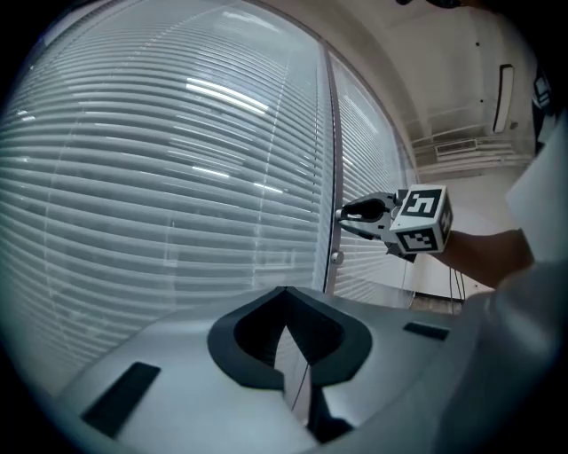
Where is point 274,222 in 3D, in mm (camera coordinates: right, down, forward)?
(-18, -6, 232)

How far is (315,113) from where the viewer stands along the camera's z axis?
28.7 cm

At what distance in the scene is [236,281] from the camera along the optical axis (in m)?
0.20

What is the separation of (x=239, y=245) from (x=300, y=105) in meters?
0.35

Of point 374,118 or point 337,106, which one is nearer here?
point 337,106

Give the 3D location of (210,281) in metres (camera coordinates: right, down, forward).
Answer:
(-0.109, 0.082, 0.174)

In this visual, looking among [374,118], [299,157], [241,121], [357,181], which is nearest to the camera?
[241,121]

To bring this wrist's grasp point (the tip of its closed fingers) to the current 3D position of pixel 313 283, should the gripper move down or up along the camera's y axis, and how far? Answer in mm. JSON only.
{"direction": "down", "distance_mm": 73}

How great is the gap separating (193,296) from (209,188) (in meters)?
0.16

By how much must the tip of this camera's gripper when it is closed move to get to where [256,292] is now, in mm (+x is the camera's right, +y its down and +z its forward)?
(-56, 60, 102)

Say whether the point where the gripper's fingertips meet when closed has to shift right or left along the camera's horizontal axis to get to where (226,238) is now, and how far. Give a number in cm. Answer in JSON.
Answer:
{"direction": "left", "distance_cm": 9.4}

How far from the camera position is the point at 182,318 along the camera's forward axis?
0.14 m

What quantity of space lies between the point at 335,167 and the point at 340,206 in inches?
3.88

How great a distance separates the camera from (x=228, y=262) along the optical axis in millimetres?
190

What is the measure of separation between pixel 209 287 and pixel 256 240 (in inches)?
4.00

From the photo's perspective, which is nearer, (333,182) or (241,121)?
(241,121)

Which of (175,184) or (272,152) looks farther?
(272,152)

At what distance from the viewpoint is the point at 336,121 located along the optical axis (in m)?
0.32

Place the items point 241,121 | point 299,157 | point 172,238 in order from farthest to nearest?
1. point 299,157
2. point 241,121
3. point 172,238

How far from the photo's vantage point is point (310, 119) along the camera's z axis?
0.908 feet

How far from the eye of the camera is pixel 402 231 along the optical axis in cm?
14.2

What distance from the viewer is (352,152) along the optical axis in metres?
0.36

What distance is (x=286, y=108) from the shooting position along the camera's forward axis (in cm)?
24.1

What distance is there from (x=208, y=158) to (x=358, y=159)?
428 mm

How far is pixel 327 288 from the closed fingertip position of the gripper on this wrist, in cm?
21.7

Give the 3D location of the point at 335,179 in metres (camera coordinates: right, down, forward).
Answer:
(0.120, -0.111, 0.300)

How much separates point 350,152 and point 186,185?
0.42 meters
